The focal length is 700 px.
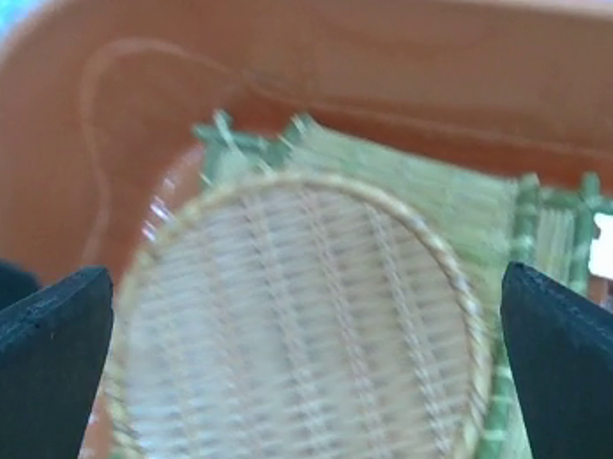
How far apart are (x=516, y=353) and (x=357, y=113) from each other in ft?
0.740

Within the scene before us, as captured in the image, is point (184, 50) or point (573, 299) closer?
point (573, 299)

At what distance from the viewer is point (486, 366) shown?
29.9 cm

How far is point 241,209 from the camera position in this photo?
0.337 m

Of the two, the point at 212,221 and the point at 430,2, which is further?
the point at 212,221

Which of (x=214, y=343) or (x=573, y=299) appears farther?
(x=214, y=343)

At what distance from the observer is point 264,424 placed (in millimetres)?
325

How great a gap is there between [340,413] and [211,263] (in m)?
0.093

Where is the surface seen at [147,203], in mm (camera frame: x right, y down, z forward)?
(-90, -15, 392)

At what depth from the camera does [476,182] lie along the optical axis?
33.0cm

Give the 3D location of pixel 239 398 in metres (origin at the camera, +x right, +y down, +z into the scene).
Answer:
(-0.031, 0.079, 0.330)

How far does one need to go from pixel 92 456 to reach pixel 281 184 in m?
0.173

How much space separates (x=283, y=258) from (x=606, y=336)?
0.782ft

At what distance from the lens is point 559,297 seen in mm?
122

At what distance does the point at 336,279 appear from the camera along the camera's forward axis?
329mm

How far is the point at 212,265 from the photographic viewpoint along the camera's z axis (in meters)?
0.338

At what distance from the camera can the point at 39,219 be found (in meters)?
0.328

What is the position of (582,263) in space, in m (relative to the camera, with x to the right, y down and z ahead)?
(0.126, 0.016, 0.317)

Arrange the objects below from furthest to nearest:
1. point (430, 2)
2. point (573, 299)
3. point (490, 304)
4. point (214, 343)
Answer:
point (214, 343) → point (490, 304) → point (430, 2) → point (573, 299)

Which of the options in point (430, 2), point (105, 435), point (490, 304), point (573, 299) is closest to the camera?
point (573, 299)

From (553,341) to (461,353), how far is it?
0.192m

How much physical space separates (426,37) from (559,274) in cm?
12.6

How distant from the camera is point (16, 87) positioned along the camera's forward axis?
29.3 centimetres
